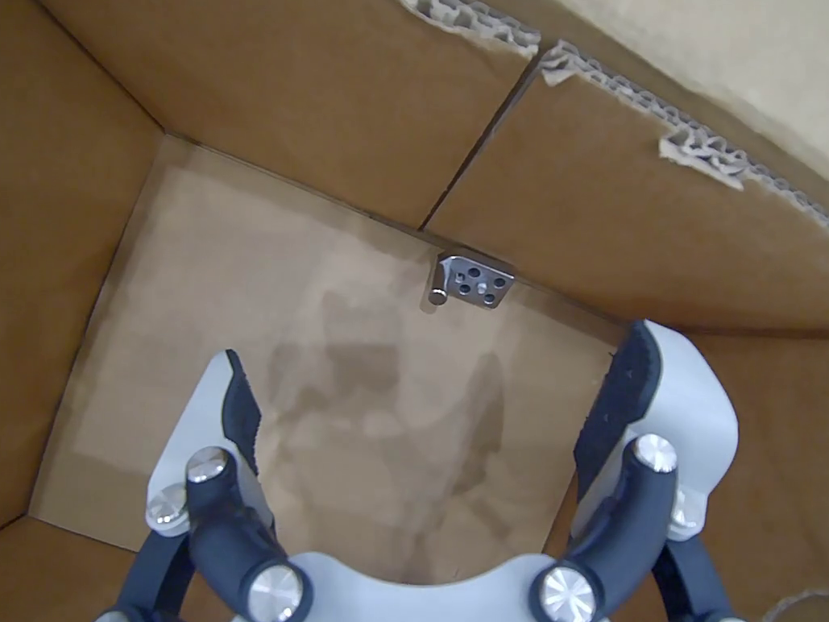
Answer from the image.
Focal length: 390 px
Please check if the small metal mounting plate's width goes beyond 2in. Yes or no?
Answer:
no
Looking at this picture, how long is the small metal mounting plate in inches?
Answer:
1.8in
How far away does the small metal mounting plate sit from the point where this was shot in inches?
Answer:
8.3in
